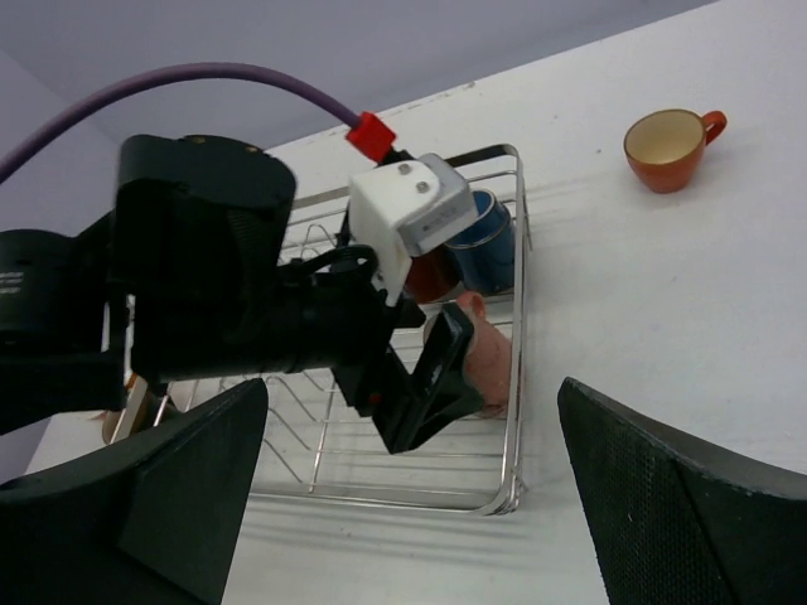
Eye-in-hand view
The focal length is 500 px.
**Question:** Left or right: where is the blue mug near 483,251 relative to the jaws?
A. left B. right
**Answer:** B

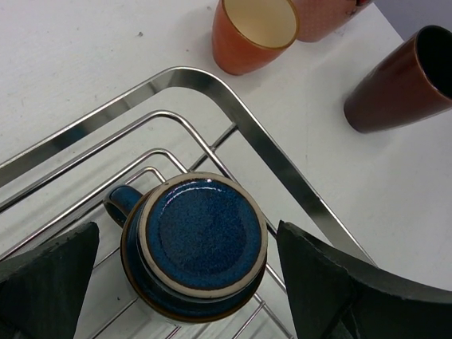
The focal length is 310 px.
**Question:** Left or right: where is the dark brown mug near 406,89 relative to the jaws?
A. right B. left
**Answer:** A

